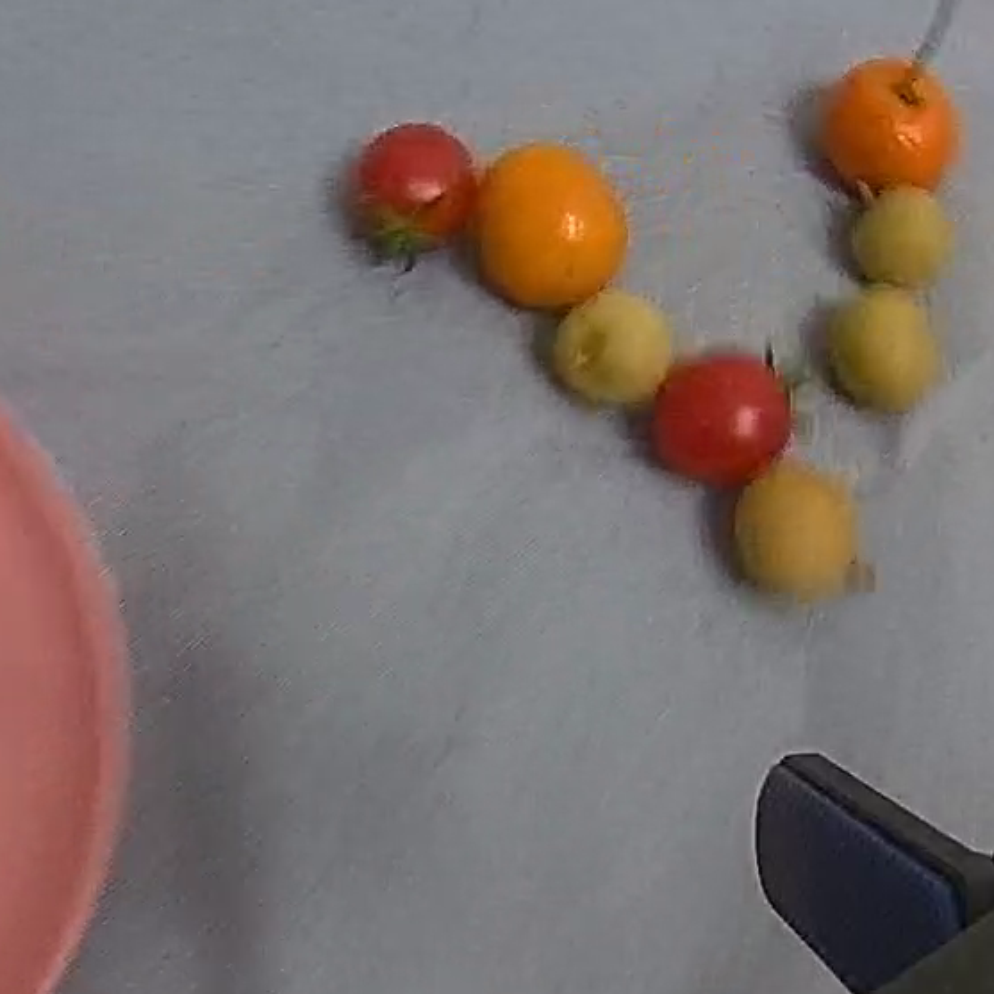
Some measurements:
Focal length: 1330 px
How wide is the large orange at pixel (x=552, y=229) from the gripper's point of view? Approximately 1.4 inches.
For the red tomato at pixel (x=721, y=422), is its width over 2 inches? No.
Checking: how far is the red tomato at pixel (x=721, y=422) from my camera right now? Approximately 11.2 inches.
